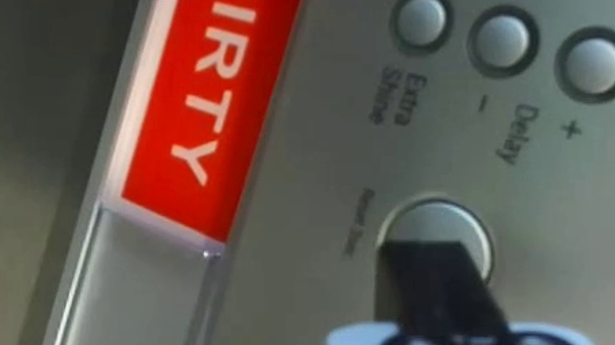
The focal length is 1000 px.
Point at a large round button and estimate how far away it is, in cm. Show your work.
Pixel: (456, 222)
Opposite edges: (397, 213), (491, 249)
Span in the image = sqrt((491 - 397)^2 + (249 - 213)^2) = 101 px
Physical span: about 1.9 cm
Distance from the camera = focal length * physical span / span in the image = 1000 * 1.9 / 101 = 18.8 cm
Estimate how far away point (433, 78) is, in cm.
19.3
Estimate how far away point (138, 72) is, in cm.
25.1
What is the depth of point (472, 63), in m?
0.189
